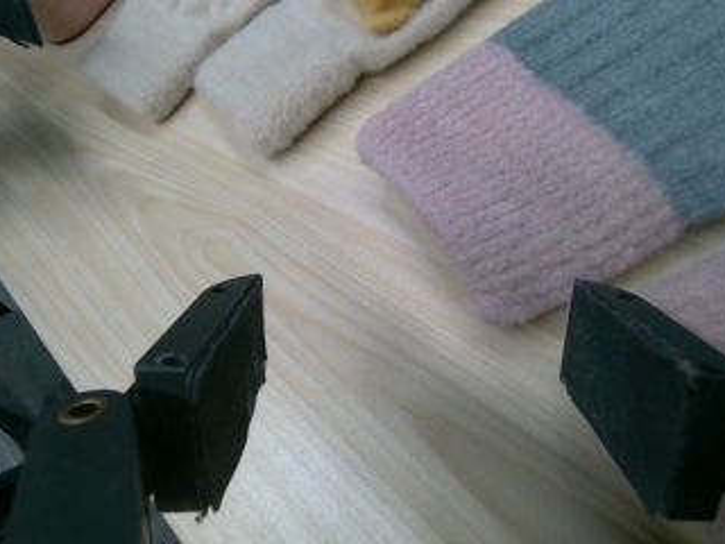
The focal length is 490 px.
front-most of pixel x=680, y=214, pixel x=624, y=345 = Pixel x=624, y=345.
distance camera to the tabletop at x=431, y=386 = 12.8 centimeters.
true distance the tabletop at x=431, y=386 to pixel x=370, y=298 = 3.3 centimeters.
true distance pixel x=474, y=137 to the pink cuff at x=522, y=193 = 2.4 centimeters.
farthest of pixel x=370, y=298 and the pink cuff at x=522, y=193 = Pixel x=370, y=298.
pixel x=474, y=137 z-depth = 13.7 centimeters.
